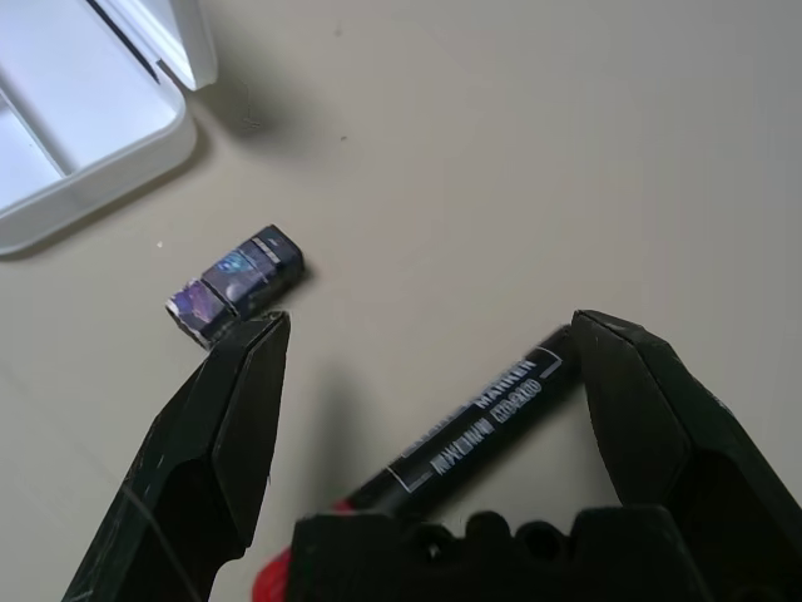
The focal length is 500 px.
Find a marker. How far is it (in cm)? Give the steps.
Pixel: (469, 438)
Edges: (449, 416), (487, 463)
Size in the image = √((487 - 449)² + (463 - 416)²) = 60 px
Actual size ≈ 1.7 cm
Distance = focal length · actual size / size in the image = 500 · 1.7 / 60 = 14.2 cm
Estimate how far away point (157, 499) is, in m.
0.068
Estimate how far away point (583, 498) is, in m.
0.148
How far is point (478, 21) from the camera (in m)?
0.231
